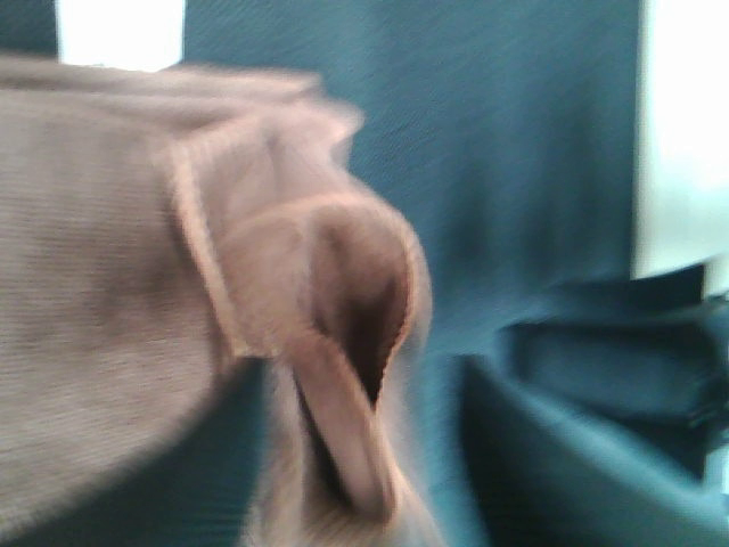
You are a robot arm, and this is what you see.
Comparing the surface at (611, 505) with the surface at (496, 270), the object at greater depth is the surface at (496, 270).
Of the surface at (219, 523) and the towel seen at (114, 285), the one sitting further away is the towel seen at (114, 285).
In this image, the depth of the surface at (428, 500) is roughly 250 mm.
